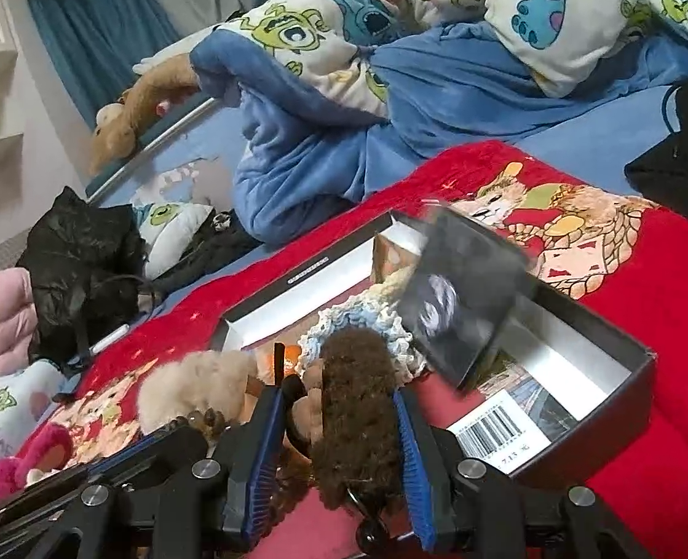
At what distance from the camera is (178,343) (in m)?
0.521

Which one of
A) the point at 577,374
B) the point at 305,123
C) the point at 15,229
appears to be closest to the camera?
the point at 577,374

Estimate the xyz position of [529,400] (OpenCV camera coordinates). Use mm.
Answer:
(76, 48, 136)

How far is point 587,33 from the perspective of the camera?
0.442 meters

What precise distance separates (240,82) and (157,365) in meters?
0.578

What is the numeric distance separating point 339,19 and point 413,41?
0.551ft

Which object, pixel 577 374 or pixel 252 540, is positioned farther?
pixel 577 374

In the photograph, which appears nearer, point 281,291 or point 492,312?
point 492,312

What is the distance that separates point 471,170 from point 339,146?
0.350 meters

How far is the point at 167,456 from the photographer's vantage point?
12.3 cm

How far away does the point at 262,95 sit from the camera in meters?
0.691

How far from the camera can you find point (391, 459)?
98 millimetres

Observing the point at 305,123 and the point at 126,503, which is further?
the point at 305,123

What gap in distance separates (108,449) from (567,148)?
64.6cm

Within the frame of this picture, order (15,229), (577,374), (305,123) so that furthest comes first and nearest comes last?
(15,229) → (305,123) → (577,374)

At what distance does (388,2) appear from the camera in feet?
2.552

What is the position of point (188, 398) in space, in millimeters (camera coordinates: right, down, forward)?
(-85, 64, 188)

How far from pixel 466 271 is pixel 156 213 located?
1.275 meters

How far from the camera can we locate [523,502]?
0.213 feet

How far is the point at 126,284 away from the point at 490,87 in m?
1.038

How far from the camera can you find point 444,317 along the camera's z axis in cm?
16.7

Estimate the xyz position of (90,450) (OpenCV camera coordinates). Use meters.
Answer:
(-0.297, 0.196, 0.337)

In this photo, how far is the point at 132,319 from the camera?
3.075 feet
